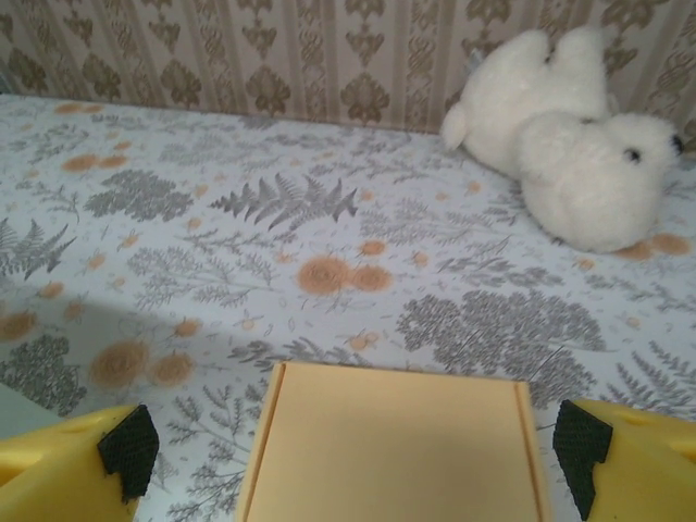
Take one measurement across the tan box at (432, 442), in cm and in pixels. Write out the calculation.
True span ≈ 15.1 cm
Opposite edges: (255, 442), (536, 442)
Apparent span = 536 − 255 = 281 px
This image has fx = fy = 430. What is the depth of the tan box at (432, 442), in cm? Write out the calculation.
Depth = focal length × true span / apparent span = 430 × 15.1 / 281 = 23.1 cm
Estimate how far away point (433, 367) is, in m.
0.307
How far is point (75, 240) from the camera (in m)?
0.415
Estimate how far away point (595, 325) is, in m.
0.329
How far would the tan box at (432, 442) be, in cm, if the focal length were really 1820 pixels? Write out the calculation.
Depth = focal length × true span / apparent span = 1820 × 15.1 / 281 = 97.8 cm
